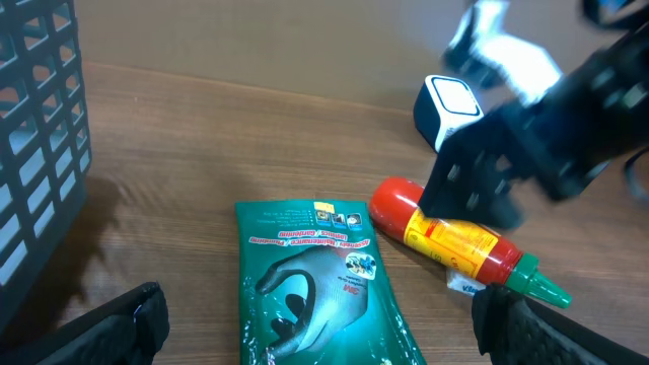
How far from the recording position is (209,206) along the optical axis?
1.104 feet

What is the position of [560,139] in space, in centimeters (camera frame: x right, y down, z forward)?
(13.8, -2.6, 19.2)

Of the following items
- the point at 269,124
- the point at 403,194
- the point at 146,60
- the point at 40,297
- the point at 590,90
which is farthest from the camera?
the point at 146,60

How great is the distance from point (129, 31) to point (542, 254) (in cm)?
67.0

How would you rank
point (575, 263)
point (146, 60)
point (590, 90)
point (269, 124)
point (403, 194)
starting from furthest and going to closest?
point (146, 60) > point (269, 124) > point (575, 263) > point (403, 194) > point (590, 90)

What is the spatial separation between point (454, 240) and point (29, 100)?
318mm

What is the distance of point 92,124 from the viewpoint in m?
0.407

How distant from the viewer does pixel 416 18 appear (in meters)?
0.545

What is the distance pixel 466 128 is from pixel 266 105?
392mm

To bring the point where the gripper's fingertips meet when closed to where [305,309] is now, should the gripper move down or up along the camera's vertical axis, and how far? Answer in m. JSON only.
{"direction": "down", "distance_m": 0.061}

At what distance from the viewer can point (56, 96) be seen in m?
0.220

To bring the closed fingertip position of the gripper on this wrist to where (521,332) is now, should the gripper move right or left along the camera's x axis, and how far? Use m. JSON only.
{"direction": "right", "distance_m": 0.048}

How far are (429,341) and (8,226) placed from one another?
0.296m

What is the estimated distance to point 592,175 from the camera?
0.652ft

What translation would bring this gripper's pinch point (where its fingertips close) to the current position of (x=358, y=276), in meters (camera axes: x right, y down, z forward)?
(0.028, 0.046, 0.189)

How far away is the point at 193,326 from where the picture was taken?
23.8 centimetres

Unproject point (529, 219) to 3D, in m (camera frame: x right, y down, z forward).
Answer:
(0.273, 0.048, 0.439)

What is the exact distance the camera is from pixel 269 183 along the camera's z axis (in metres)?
0.386

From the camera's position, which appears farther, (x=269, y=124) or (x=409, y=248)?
(x=269, y=124)

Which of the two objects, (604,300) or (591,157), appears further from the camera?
(604,300)

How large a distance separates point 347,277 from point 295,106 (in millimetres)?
356

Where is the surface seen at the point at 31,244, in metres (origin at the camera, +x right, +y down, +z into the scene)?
(-0.191, 0.040, 0.211)

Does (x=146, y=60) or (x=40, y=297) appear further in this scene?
(x=146, y=60)

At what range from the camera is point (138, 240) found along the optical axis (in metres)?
0.287

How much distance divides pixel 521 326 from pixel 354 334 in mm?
180

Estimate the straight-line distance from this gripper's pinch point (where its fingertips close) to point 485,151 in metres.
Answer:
0.155

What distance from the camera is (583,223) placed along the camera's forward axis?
1.503ft
